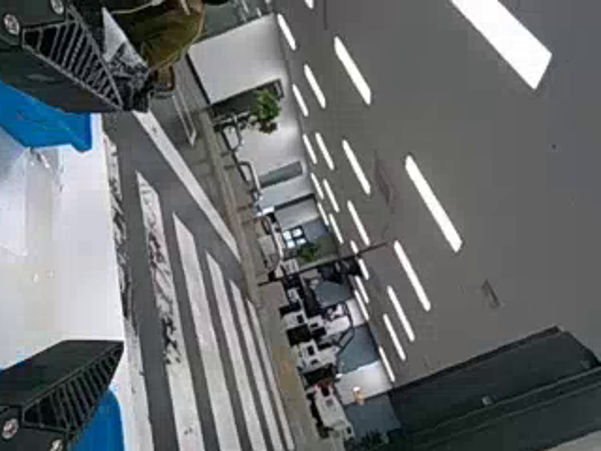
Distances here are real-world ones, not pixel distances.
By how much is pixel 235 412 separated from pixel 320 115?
5.54 m

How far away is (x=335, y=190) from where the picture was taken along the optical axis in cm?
780.9

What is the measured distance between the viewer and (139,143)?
12.147ft

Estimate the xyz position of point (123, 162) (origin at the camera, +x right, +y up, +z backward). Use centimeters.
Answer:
(-138.2, 49.1, -307.4)

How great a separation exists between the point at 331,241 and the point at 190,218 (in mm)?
4025

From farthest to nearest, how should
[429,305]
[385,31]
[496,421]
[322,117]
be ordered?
[322,117] → [429,305] → [385,31] → [496,421]

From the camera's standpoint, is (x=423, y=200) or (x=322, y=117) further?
(x=322, y=117)

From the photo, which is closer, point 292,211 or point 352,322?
point 292,211

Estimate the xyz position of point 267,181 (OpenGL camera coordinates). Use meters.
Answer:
(-0.670, 0.883, -8.131)

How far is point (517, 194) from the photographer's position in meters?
3.18

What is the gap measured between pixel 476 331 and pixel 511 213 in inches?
85.76

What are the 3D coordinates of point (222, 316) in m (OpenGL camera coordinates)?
(-0.839, -0.974, -4.318)

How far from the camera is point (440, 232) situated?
16.361 feet

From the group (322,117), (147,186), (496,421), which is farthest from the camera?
(322,117)

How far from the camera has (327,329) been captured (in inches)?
367.18

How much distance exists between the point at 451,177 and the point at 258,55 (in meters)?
4.98

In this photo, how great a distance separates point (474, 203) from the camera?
153.68 inches

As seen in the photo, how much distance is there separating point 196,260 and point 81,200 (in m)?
3.61

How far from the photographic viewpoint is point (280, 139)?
313.73 inches

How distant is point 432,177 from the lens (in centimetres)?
460.0

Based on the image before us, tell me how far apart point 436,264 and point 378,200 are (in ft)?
5.89

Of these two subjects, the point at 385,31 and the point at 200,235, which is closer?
the point at 385,31

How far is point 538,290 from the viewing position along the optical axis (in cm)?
339.0
